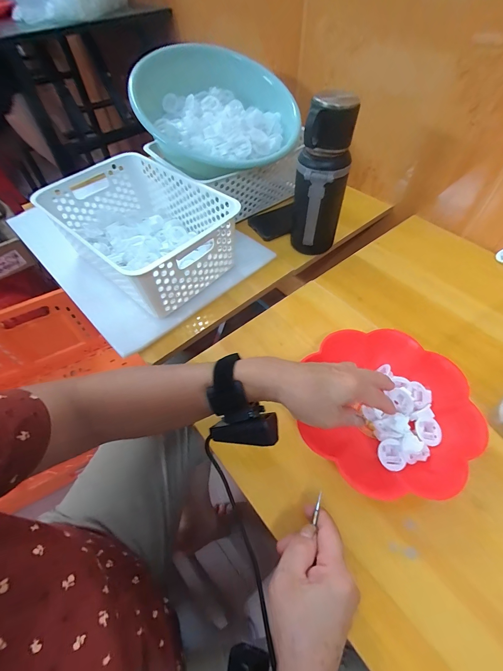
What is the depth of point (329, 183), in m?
0.46
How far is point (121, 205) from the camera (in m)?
0.47
